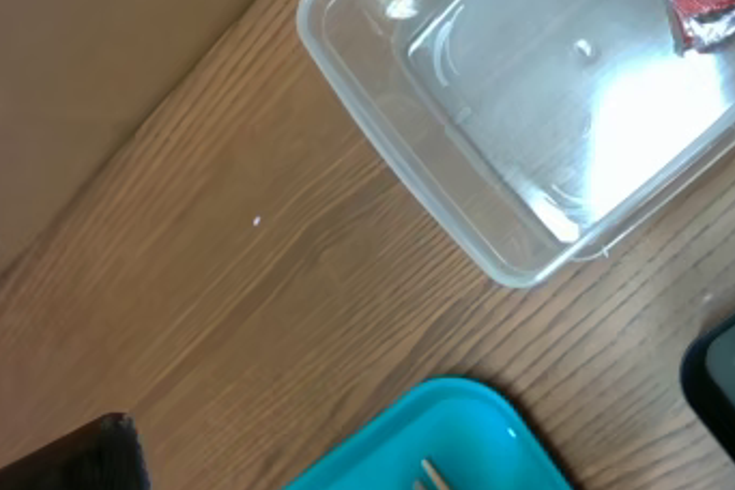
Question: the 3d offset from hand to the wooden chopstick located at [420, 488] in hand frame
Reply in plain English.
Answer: To bring the fingertips to the wooden chopstick located at [420, 488], the gripper must move 35 mm to the left, 276 mm down and 250 mm forward.

